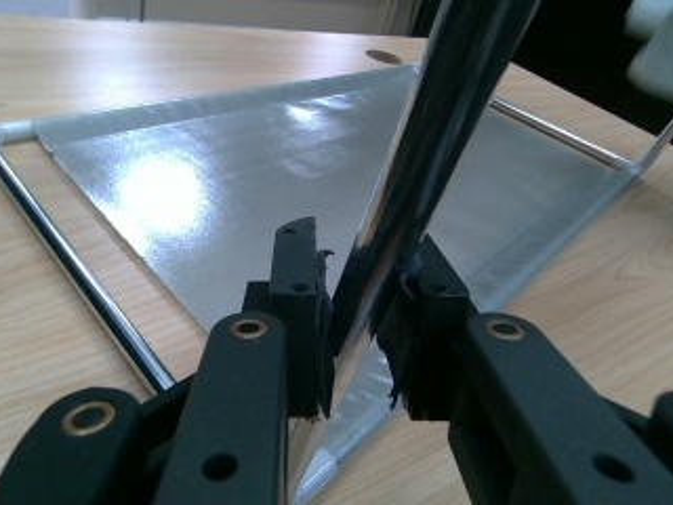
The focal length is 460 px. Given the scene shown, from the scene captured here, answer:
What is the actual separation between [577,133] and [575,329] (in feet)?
1.14

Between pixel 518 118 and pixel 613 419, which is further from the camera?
pixel 518 118

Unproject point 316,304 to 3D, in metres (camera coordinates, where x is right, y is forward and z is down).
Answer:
(-0.004, 0.080, 0.009)

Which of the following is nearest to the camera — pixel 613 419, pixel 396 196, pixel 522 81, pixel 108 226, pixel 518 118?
pixel 613 419

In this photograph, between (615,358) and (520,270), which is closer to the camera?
(615,358)

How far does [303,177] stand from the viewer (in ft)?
1.02

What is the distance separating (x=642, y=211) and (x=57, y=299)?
0.44m

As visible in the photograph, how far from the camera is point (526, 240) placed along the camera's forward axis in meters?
0.32

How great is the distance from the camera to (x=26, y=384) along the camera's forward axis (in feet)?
0.51

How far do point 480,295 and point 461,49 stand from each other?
213 mm

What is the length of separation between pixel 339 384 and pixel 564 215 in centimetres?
32.2

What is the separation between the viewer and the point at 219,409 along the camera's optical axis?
0.185ft

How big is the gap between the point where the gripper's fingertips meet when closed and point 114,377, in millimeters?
109

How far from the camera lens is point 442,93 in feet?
0.22

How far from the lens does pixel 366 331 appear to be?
0.300ft

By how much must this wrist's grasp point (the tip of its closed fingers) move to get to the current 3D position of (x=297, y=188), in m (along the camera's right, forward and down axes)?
(-0.027, 0.186, -0.050)

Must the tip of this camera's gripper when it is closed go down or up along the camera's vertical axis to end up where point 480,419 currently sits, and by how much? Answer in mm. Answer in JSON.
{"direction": "down", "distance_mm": 18}

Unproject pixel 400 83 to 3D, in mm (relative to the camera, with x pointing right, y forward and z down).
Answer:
(71, 518, -190)

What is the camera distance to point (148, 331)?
187 mm

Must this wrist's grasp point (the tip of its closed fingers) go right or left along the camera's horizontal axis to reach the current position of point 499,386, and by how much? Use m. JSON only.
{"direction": "right", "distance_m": 0.021}

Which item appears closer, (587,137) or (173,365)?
(173,365)

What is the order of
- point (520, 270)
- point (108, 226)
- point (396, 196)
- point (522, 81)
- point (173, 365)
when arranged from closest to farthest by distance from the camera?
point (396, 196) < point (173, 365) < point (108, 226) < point (520, 270) < point (522, 81)

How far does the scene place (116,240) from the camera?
22.2cm

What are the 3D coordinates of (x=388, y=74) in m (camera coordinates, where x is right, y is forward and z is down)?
(0.057, 0.521, -0.201)

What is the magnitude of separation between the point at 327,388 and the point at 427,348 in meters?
0.02

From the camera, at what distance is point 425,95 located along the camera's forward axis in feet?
0.23

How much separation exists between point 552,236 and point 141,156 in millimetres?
285
